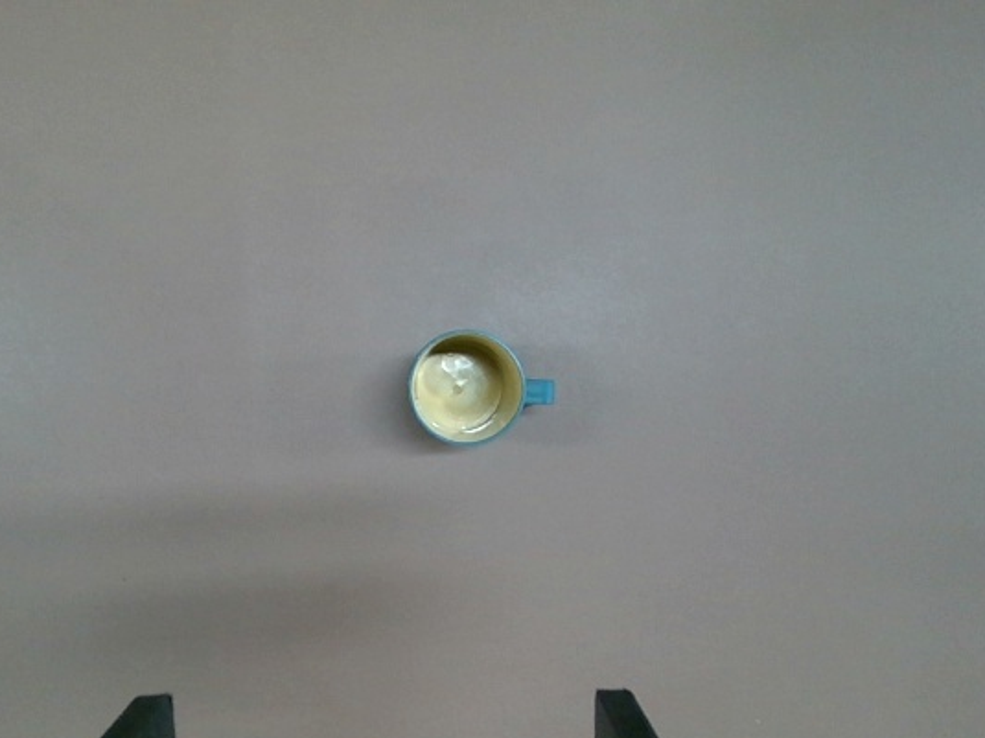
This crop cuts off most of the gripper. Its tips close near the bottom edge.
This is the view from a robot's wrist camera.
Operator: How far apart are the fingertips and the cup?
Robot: ~444 millimeters
